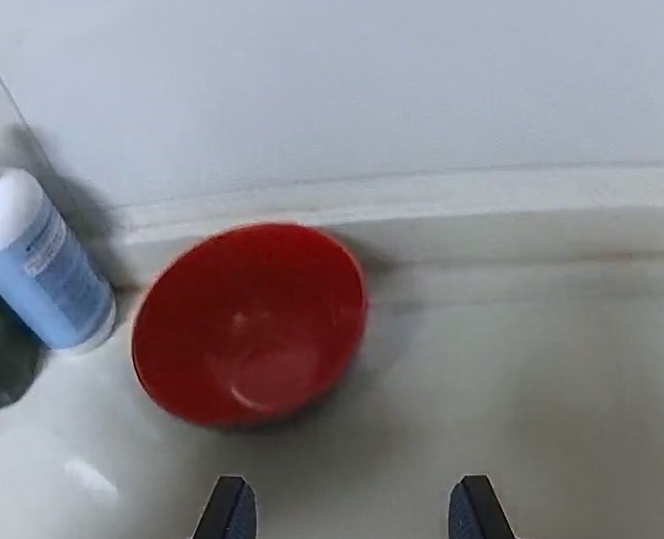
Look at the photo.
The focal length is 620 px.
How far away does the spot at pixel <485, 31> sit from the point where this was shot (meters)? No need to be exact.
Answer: 0.27m
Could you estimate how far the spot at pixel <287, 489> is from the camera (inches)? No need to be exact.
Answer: 12in
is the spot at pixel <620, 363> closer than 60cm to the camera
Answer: yes
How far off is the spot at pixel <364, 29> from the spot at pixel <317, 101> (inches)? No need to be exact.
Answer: 2in
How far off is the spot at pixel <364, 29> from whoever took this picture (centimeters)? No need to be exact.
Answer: 27cm
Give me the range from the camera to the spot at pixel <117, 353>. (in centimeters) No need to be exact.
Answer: 38cm
